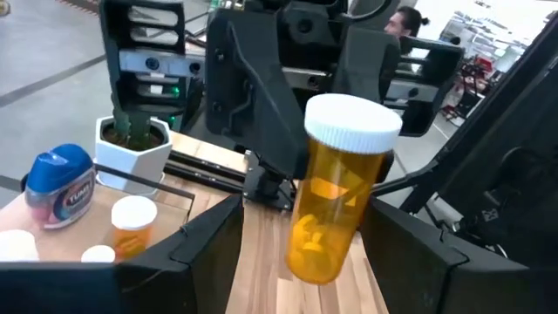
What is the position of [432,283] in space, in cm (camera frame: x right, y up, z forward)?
(3.5, -2.8, 6.4)

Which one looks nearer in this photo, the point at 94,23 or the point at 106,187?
the point at 106,187

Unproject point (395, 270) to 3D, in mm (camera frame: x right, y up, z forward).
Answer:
(33, -32, 80)

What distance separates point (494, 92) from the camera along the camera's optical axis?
0.563m

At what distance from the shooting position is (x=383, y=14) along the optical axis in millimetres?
164

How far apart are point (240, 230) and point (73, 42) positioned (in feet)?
12.029

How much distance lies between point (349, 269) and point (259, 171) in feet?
1.090

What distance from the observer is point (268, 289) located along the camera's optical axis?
533mm

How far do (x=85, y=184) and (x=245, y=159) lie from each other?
52.3 cm

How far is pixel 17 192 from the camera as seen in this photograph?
138.1 cm

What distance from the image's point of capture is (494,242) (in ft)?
2.540

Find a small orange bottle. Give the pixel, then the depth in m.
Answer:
[132, 224], 0.300 m

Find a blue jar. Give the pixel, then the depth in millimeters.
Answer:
(60, 188), 300 millimeters

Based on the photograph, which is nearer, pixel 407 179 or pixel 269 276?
pixel 269 276

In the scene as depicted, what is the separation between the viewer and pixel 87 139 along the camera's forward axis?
183.7 cm

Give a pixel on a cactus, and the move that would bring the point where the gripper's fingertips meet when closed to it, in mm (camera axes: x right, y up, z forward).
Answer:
(139, 129), offset (-271, 74, 409)

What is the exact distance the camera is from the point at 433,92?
0.529ft

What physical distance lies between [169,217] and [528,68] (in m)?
0.682

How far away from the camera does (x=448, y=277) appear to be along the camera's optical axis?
59mm

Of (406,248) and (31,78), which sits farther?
(31,78)
